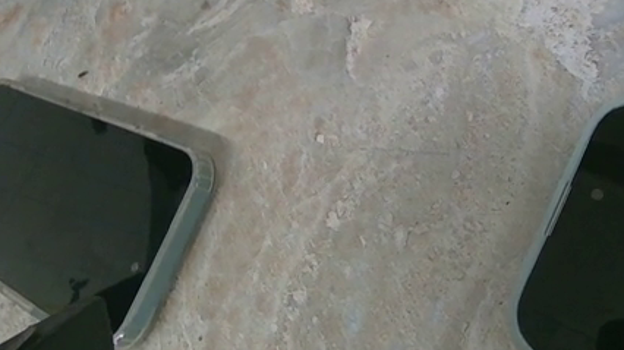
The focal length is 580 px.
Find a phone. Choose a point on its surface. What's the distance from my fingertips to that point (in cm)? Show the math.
Where the fingertips would meet: pixel (388, 327), depth ≈ 9.5 cm
Phone: pixel (66, 204), depth ≈ 21.8 cm
Forward = object depth - fingertip depth = 21.8 - 9.5 = 12.3 cm
Right of the fingertips ≈ -12.1 cm
Down from the fingertips ≈ -0.2 cm
Total distance = √(forward² + right² + down²) = √(12.3² + (-12.1)² + (-0.2)²) = 17.3 cm
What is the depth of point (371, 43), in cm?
20.5
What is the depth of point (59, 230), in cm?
21.4
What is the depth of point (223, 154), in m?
0.21
